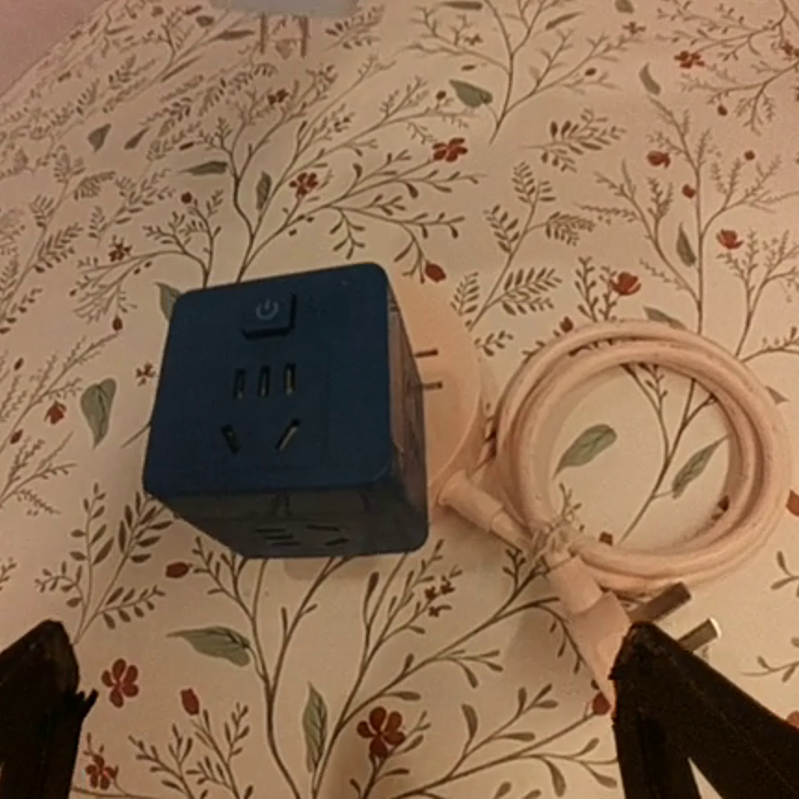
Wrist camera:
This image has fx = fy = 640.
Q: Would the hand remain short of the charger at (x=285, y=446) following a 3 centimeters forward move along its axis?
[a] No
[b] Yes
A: b
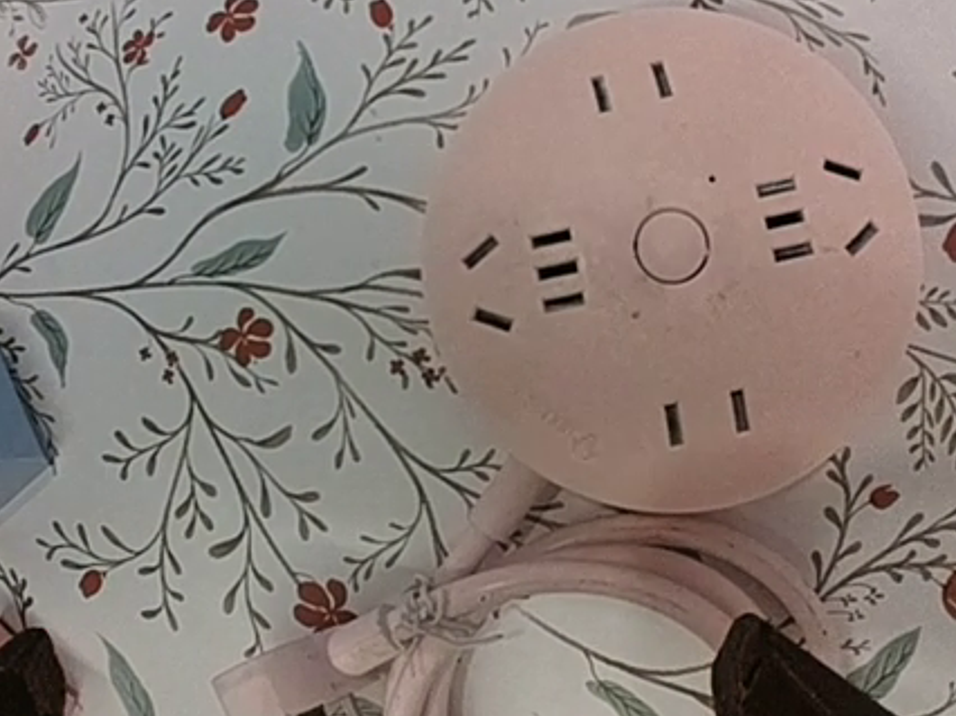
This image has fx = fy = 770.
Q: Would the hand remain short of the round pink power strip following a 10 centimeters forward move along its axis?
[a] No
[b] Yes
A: a
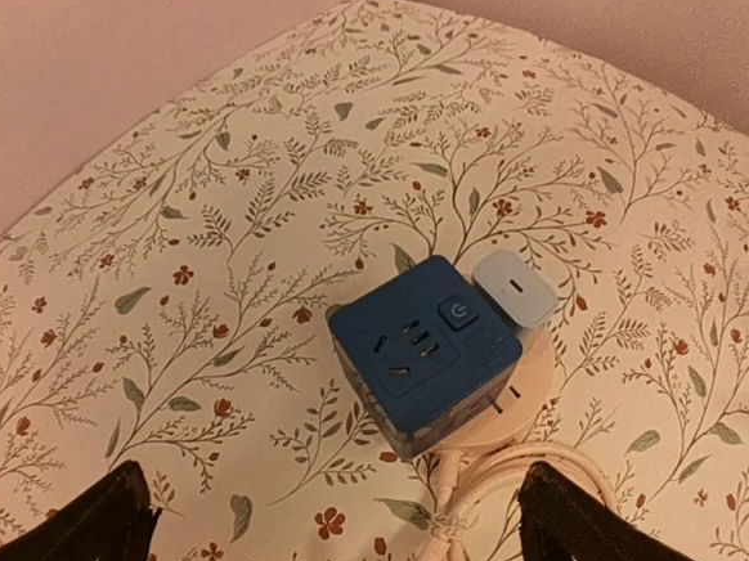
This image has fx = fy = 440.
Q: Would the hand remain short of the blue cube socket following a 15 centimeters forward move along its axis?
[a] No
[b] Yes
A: a
